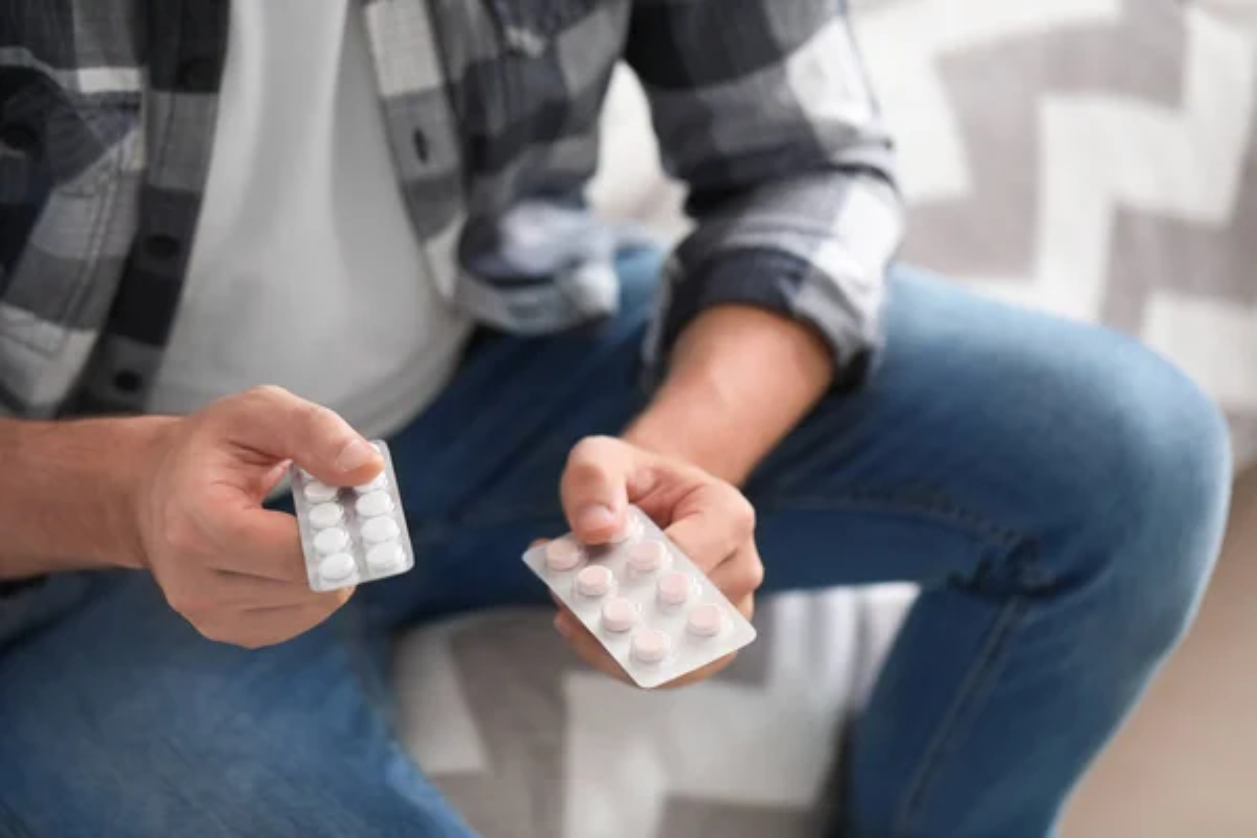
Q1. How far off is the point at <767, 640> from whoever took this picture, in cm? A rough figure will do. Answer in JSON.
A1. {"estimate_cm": 115}

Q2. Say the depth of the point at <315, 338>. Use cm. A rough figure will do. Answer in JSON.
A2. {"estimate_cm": 96}

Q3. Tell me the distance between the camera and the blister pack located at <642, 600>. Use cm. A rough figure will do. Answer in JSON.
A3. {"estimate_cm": 81}

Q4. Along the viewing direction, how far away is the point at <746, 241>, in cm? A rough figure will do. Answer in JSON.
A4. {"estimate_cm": 99}

